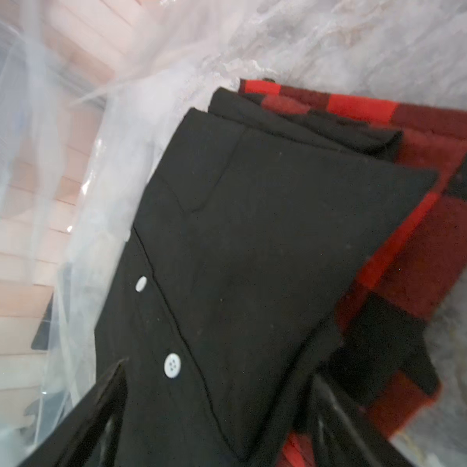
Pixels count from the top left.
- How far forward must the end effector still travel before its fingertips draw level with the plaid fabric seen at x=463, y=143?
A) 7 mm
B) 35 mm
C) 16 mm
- B)
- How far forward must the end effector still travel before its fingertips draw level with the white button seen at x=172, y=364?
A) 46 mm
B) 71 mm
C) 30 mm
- A)
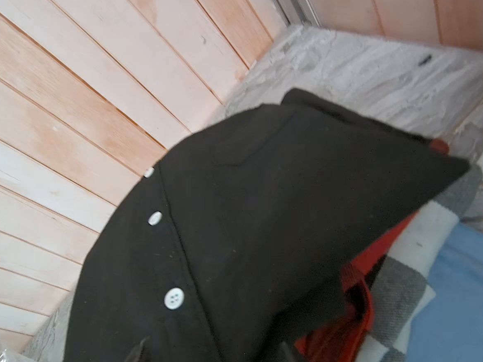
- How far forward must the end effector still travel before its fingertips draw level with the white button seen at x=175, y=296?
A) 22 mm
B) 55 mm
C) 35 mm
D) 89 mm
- B)
